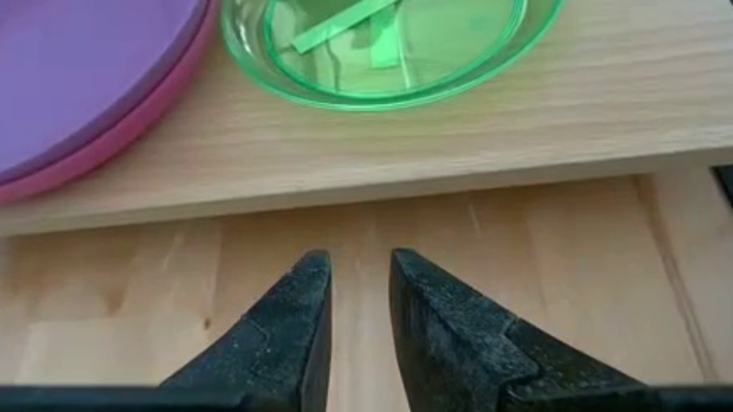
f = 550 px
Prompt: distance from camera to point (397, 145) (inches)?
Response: Around 8.6 in

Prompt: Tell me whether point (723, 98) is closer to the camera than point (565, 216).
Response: Yes

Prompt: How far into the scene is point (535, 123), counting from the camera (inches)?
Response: Around 8.4 in

